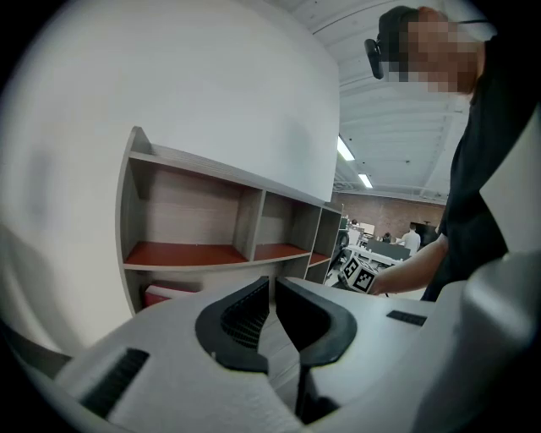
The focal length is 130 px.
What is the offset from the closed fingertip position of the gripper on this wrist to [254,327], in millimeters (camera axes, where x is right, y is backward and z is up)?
(-21, 31, -34)

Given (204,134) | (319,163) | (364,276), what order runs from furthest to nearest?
(319,163) → (204,134) → (364,276)

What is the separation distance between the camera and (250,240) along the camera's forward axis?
0.35 meters

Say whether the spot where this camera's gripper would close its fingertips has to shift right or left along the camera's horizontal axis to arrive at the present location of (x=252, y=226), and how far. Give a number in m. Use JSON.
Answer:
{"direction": "left", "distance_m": 0.061}

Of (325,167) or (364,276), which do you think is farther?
(325,167)

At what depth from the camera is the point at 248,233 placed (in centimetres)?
36.2

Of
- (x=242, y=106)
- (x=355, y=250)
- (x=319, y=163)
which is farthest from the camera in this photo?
(x=355, y=250)

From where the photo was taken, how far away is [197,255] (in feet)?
0.99

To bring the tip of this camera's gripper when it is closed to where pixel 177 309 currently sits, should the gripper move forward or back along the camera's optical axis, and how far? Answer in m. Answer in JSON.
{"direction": "back", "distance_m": 0.058}

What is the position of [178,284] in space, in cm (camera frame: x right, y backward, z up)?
(-31.1, -34.1, -23.4)

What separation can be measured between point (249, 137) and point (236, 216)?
11.43 inches

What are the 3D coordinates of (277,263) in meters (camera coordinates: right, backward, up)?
(0.032, -0.629, -0.249)

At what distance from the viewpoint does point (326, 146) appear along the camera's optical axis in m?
0.73

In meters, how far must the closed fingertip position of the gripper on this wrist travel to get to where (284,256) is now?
0.35

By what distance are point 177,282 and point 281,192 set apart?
451 millimetres

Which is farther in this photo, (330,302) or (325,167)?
(325,167)

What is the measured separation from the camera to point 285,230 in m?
0.61

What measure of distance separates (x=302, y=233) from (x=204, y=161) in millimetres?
495

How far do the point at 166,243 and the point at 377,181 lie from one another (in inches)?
212.99

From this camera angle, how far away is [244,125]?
1.283 feet

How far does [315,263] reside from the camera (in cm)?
60.3

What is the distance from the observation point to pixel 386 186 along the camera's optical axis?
139.84 inches

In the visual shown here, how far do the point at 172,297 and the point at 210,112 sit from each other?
1.808 feet

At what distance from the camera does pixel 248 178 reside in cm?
43.1

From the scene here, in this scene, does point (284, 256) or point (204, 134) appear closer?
point (204, 134)

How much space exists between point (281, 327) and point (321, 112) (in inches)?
47.95

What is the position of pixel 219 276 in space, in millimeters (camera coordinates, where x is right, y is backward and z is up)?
(-196, -435, -235)
